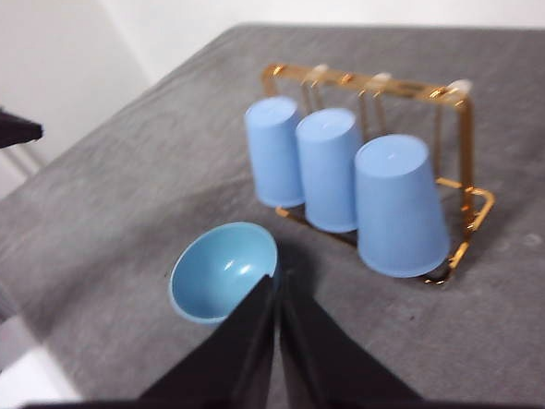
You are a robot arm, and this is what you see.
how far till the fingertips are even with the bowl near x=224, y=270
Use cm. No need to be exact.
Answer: 31 centimetres ahead.
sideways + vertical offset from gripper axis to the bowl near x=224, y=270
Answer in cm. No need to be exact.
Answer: Move the gripper 6 centimetres left and 19 centimetres down.
